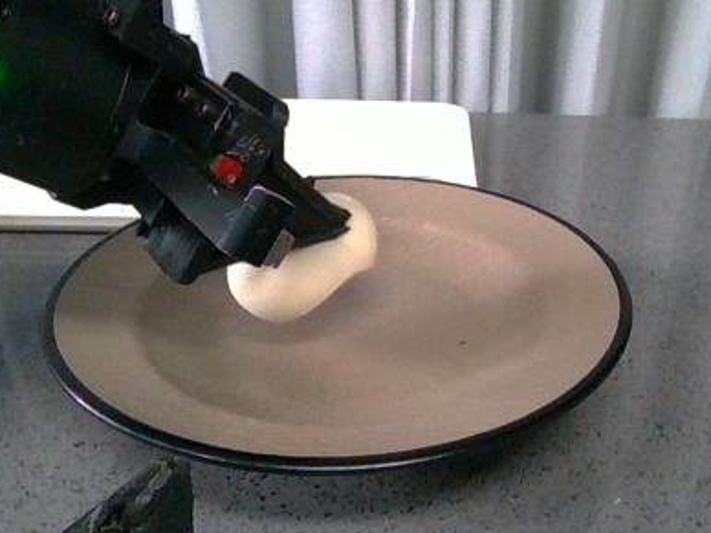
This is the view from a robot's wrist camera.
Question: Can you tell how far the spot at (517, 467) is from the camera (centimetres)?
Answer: around 25.7 centimetres

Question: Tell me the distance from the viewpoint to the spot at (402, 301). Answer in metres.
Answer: around 0.332 metres

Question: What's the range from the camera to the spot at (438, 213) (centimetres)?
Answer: around 36.8 centimetres

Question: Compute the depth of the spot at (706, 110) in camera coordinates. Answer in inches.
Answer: around 26.4 inches

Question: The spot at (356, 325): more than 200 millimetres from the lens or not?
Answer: yes

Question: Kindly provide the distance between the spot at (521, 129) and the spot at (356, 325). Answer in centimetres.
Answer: around 37.4 centimetres

